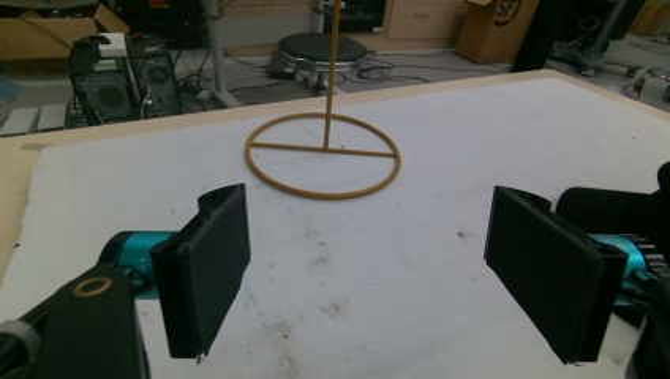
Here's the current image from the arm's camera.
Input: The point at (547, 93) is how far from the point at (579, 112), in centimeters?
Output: 7.0 centimeters
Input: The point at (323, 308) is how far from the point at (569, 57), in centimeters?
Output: 338.4 centimeters
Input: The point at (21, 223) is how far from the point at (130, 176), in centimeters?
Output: 8.2 centimeters
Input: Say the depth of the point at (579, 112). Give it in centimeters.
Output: 51.2 centimeters
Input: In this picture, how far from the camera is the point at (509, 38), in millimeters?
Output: 2639 millimeters
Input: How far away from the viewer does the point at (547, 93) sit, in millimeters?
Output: 565 millimeters
